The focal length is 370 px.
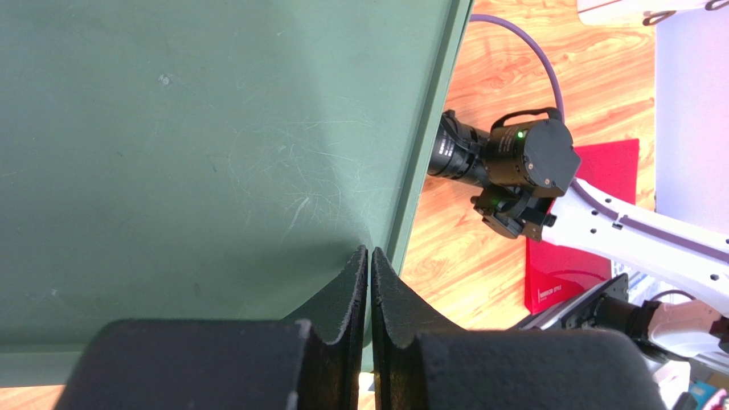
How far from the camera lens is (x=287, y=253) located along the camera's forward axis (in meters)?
0.132

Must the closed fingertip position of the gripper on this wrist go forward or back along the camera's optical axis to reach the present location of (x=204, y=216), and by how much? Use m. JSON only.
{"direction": "back", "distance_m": 0.031}

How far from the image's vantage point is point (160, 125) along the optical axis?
0.110 meters

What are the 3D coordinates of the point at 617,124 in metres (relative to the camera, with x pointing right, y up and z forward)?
(0.427, 0.145, 0.630)

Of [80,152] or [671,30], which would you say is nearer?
[80,152]

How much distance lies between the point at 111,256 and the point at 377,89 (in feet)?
0.344

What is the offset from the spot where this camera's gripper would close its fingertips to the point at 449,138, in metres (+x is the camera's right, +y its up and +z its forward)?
(0.074, 0.084, 0.189)

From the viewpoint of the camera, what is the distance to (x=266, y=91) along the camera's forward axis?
123mm

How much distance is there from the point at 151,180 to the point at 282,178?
0.130 feet

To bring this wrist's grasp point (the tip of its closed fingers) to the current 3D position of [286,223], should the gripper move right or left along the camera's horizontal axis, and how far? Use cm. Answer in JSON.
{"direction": "left", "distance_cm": 2.9}

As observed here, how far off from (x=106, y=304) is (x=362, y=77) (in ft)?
0.368

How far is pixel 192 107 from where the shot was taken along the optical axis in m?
0.113

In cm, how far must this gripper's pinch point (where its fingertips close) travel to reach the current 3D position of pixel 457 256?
35.7

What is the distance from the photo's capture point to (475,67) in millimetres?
451

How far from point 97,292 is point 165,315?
2.0cm

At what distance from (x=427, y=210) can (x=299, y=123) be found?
333mm

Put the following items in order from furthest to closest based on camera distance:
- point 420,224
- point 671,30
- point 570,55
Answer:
point 671,30 → point 570,55 → point 420,224

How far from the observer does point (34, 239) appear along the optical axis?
99 mm

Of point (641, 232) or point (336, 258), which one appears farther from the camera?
point (641, 232)

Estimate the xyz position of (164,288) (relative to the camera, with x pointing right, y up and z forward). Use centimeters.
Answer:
(-6.4, -2.5, 11.5)

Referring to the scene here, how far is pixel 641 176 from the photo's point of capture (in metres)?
0.698

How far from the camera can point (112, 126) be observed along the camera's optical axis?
10.4cm

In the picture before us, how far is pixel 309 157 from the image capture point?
132 millimetres

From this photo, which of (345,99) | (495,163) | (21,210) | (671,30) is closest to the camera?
(21,210)

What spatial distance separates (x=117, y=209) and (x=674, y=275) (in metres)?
0.410

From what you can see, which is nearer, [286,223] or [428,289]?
[286,223]

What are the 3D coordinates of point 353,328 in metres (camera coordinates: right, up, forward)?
(-0.003, -0.023, 0.072)
